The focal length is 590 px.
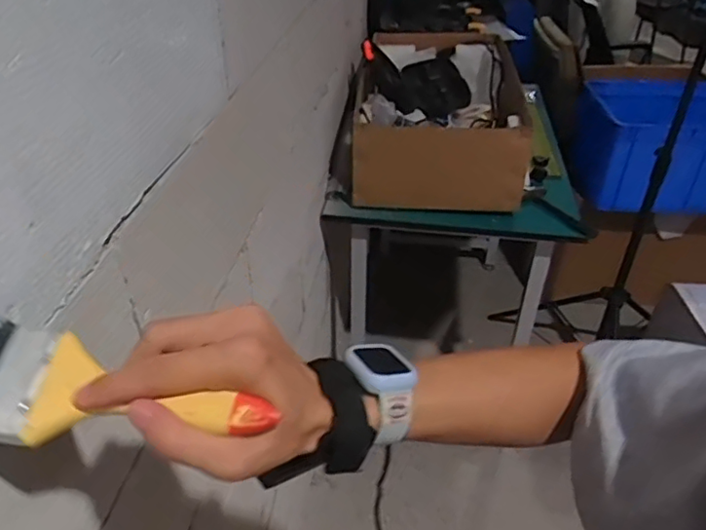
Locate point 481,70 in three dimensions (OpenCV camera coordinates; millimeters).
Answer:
(341, -515, 1582)

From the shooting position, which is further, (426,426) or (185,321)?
(426,426)

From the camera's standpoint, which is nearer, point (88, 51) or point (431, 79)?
point (88, 51)

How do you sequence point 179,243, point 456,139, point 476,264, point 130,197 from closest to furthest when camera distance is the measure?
point 130,197
point 179,243
point 456,139
point 476,264

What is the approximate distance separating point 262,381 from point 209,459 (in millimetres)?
43

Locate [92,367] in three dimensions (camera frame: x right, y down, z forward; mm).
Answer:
(-136, 53, 306)

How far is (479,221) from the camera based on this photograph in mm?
1359

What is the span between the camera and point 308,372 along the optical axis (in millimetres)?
334

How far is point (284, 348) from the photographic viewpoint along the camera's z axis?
0.319 meters

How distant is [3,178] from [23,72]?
6.3cm

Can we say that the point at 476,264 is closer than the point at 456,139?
No

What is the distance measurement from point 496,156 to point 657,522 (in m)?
1.010

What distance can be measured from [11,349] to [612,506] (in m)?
0.347

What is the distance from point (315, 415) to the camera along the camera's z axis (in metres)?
0.325

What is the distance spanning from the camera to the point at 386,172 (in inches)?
51.56

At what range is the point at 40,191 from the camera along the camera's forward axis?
1.194 feet

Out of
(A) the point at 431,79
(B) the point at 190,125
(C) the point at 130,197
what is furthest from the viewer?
(A) the point at 431,79

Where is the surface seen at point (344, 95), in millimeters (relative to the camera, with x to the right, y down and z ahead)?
(-22, -417, 1468)

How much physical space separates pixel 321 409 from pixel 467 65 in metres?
1.443

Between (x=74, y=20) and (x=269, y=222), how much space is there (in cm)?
66.8

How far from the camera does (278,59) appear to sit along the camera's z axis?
1009 mm

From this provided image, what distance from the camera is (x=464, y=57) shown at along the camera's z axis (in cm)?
160.5

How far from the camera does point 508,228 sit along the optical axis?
1.363 meters
